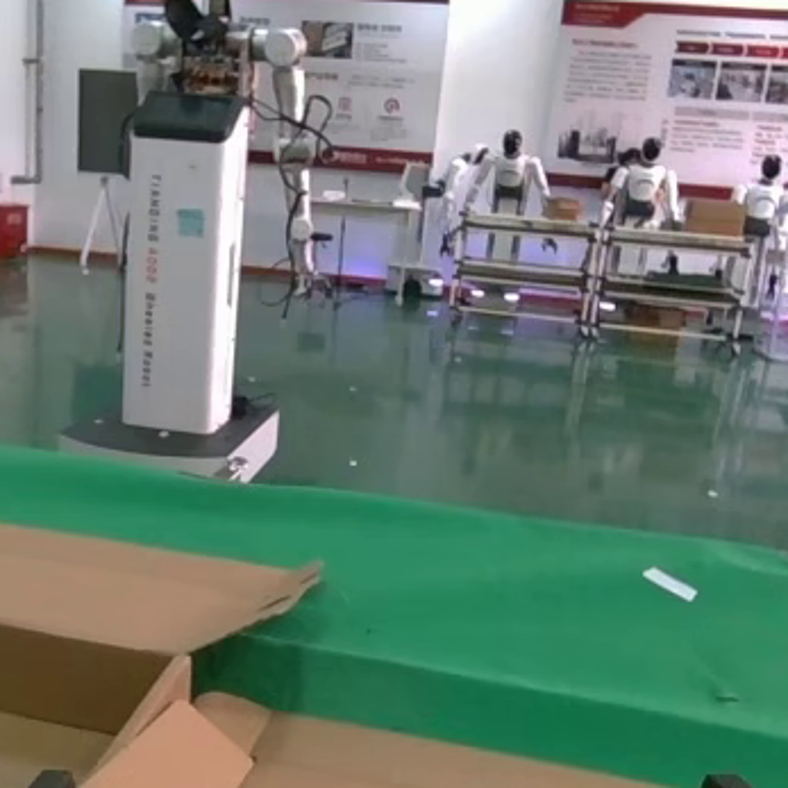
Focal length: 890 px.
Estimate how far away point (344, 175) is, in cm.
651.2
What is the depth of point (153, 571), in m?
0.641
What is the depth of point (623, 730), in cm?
47.8
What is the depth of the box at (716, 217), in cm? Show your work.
Actual span ≈ 34.8 cm
Edge pixels: (687, 215), (743, 220)
Span in the image = √((743 − 687)² + (220 − 215)²) = 56 px
Depth = focal length × actual span ÷ span in the image = 890 × 34.8 ÷ 56 = 553.1 cm
